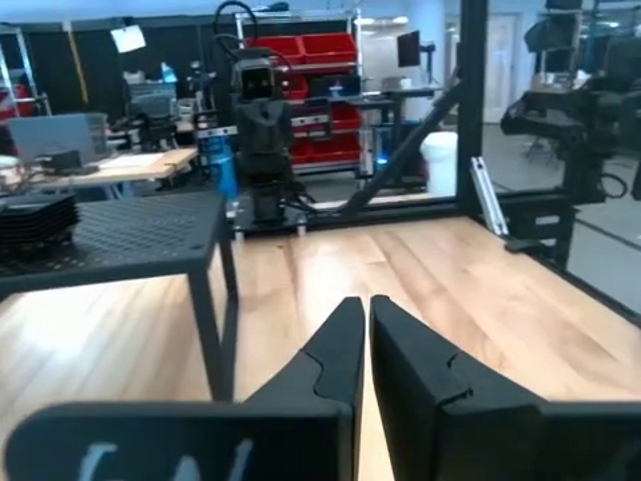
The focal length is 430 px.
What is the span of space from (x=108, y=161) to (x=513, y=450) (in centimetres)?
247.5

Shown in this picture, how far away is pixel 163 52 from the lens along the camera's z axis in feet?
13.99

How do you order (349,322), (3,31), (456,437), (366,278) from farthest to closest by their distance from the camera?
(3,31)
(366,278)
(349,322)
(456,437)

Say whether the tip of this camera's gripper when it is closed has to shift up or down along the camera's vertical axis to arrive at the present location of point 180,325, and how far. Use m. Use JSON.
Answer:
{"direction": "down", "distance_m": 0.075}

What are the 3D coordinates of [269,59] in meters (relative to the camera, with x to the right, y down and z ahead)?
(-0.069, -0.244, 0.585)

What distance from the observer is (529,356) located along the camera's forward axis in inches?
15.11

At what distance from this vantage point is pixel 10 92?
13.115 feet

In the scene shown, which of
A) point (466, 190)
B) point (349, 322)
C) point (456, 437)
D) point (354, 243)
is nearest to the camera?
point (456, 437)

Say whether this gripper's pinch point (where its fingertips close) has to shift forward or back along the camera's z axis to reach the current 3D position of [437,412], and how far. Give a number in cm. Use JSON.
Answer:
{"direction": "back", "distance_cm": 5.0}

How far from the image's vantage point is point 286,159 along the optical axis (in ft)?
2.38

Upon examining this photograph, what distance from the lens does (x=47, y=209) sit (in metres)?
0.33

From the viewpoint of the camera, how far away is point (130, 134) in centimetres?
275.8

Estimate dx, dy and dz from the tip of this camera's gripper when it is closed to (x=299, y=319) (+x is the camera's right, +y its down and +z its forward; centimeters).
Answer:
(-3.5, 6.7, 36.6)

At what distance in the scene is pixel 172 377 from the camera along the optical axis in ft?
1.31

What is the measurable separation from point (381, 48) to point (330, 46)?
47.2 cm

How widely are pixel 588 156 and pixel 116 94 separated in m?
4.49

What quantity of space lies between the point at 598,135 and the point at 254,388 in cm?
77.3

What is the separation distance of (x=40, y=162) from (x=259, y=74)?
1.84m

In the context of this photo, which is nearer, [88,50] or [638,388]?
[638,388]

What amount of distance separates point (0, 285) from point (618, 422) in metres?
0.35

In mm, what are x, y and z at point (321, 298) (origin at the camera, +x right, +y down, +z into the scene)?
(1, 70, 518)

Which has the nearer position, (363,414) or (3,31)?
(363,414)

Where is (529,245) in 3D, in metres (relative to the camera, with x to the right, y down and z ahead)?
(0.300, 0.007, 0.613)

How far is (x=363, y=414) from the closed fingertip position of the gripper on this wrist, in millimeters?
255

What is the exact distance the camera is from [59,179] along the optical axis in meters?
1.90

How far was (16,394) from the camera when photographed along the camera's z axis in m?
0.40

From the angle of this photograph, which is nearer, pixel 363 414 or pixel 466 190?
pixel 363 414
